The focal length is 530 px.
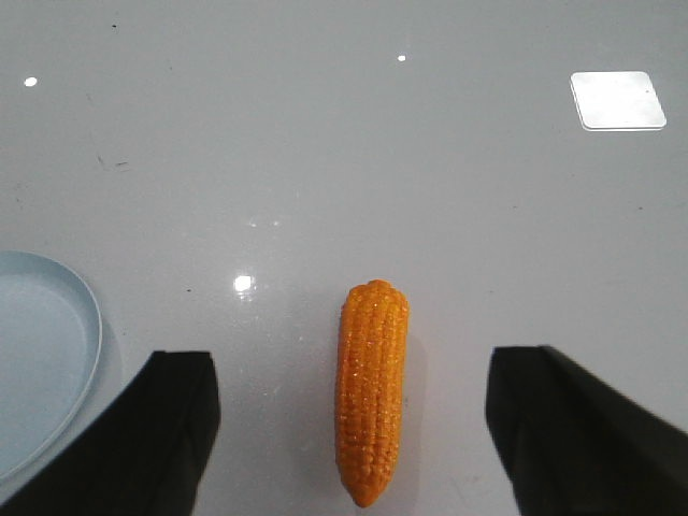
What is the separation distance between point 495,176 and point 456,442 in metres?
0.228

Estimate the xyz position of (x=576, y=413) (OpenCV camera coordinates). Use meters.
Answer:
(0.039, 0.028, 0.089)

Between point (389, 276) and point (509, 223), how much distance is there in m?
0.110

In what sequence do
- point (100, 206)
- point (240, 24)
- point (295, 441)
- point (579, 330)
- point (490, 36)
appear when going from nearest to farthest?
point (295, 441)
point (579, 330)
point (100, 206)
point (490, 36)
point (240, 24)

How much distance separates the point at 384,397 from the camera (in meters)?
0.319

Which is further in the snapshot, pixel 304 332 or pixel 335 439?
pixel 304 332

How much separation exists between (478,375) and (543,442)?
287mm

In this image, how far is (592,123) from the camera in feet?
1.598

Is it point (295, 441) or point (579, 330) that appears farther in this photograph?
point (579, 330)

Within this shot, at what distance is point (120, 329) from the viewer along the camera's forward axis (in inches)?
15.61

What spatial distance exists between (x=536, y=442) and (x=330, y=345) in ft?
0.974

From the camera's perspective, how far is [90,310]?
40.0 cm

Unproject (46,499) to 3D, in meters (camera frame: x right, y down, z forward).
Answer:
(-0.039, 0.034, 0.071)

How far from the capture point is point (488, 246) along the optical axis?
16.53 inches

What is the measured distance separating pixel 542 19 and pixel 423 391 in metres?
0.439

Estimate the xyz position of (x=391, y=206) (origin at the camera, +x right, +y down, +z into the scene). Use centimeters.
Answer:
(4.3, -3.3, 44.7)

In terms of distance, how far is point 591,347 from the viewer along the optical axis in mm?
369

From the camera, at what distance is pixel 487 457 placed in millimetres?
333

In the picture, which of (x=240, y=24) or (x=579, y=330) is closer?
(x=579, y=330)

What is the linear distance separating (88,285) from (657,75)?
0.552 m

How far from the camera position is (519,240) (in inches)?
16.59

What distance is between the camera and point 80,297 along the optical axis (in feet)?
1.347

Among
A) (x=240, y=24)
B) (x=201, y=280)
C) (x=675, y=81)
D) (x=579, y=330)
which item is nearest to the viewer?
(x=579, y=330)
